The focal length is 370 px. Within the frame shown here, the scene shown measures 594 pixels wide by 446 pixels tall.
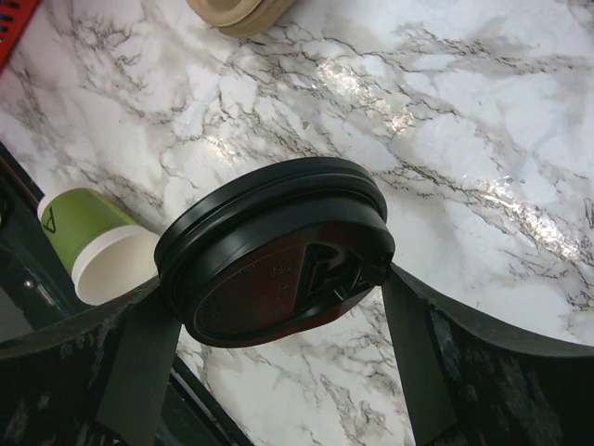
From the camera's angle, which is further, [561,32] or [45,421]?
[561,32]

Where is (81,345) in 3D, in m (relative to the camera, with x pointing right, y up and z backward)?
(-0.046, -0.025, -0.076)

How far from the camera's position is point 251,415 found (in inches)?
14.46

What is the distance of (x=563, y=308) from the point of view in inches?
10.10

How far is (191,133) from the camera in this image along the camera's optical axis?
35.9 centimetres

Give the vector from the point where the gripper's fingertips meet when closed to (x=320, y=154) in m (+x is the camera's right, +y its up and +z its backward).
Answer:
(0.024, 0.080, -0.163)

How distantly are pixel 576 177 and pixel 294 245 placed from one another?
0.792 ft

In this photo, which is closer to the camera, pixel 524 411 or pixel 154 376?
pixel 524 411

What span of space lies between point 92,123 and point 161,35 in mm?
130

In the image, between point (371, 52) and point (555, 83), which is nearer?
point (555, 83)

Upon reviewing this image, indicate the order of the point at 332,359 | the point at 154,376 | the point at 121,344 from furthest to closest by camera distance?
the point at 332,359 > the point at 154,376 > the point at 121,344

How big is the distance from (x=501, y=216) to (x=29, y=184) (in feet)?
1.759

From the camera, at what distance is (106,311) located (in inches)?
3.77

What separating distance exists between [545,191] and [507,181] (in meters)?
0.025

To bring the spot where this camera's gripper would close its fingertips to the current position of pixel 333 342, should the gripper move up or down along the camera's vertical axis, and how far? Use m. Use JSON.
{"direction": "down", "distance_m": 0.085}

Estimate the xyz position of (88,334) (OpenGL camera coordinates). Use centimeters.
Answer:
(-4.7, -2.4, -8.0)

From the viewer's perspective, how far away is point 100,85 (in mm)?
398

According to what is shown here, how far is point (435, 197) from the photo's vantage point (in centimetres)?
28.1

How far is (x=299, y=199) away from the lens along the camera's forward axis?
0.105 m

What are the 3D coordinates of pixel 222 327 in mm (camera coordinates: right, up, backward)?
(-27, -36, -129)

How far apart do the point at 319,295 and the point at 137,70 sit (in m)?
0.350

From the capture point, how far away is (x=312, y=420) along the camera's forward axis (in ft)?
1.122

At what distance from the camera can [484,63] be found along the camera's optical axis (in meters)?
0.259

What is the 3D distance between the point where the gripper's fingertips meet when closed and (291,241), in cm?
5.0

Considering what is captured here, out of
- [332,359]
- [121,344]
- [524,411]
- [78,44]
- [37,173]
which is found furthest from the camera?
[37,173]

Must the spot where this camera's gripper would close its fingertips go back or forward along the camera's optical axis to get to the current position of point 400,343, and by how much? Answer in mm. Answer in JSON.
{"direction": "back", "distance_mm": 28}

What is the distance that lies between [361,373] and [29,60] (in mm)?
518
